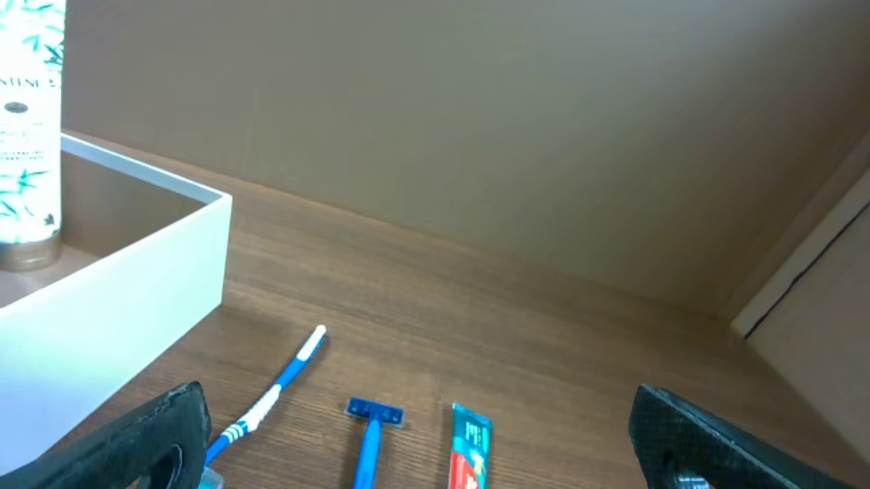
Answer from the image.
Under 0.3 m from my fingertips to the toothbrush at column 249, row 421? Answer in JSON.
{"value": true}
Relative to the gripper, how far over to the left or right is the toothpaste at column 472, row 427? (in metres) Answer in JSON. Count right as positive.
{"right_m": 0.030}
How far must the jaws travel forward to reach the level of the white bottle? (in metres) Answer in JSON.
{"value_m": 0.247}
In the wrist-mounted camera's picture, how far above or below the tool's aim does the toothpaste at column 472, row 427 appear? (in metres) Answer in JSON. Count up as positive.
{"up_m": -0.189}
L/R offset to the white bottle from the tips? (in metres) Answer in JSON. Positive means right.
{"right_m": -0.263}
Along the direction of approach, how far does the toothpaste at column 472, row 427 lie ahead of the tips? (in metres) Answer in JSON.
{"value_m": 0.169}
